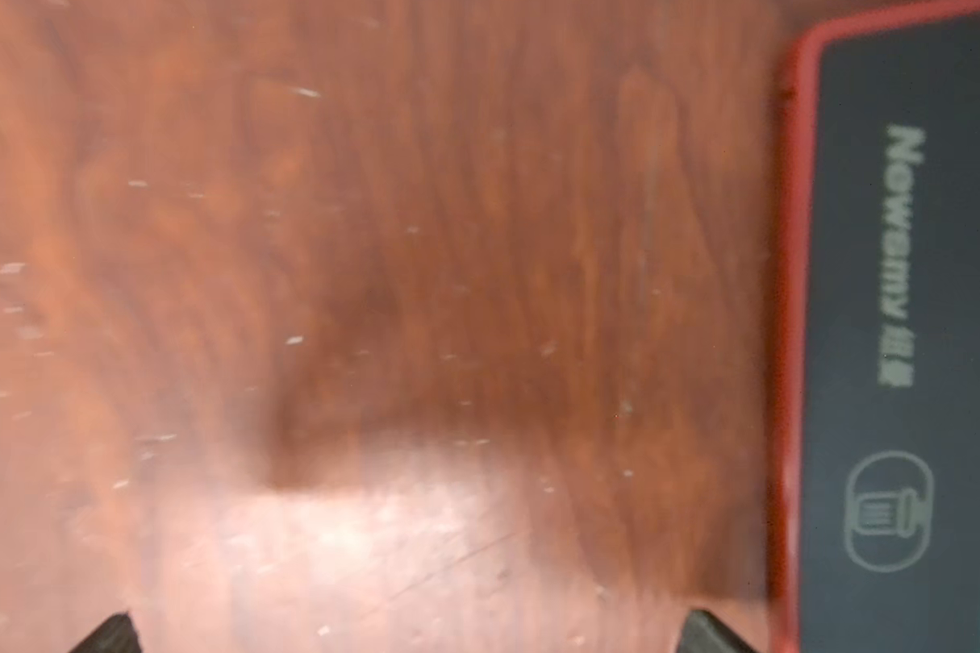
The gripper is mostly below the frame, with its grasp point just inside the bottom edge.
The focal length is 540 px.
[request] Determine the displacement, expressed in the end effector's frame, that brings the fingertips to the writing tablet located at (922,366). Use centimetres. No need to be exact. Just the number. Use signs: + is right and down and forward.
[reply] (8, -5, 1)
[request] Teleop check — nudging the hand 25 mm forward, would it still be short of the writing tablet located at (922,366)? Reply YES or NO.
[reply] NO
